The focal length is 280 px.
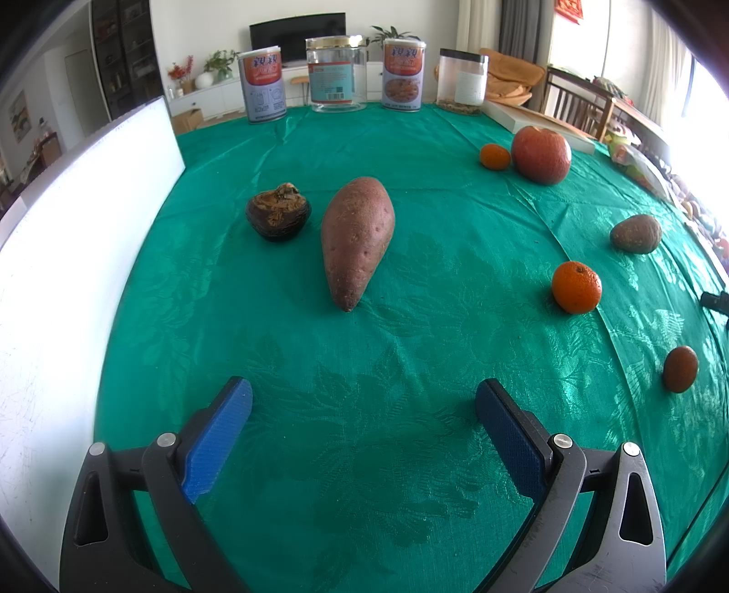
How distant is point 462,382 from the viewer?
0.12 m

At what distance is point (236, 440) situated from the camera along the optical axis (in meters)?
0.10

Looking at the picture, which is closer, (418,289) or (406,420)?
(406,420)

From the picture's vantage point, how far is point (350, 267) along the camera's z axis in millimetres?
131

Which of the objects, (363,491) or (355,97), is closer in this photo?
(363,491)

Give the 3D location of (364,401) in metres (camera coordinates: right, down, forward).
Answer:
(0.002, 0.042, 0.112)

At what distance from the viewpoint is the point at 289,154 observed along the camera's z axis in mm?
254

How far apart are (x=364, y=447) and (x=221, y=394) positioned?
0.06m

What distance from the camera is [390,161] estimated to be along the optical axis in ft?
0.78

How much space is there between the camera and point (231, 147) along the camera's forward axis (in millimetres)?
282

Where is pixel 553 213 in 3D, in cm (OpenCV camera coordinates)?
(17.1, -7.8, 19.8)

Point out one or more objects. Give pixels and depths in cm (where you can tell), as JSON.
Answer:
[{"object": "dark shrivelled fruit", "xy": [279, 216], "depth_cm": 15.8}, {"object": "big red apple", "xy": [540, 155], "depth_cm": 20.1}, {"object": "brown oval fruit", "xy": [636, 233]}, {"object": "small orange", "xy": [495, 157], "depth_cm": 22.5}, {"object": "green tablecloth", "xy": [410, 255], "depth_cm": 16.2}, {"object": "small dark-orange fruit", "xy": [680, 369]}]

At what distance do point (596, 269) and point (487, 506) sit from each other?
18.5cm

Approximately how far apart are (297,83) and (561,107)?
215.4cm

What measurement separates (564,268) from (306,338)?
0.485ft

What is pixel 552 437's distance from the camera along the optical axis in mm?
65

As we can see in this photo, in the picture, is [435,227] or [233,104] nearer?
[435,227]

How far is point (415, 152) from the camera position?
253 millimetres
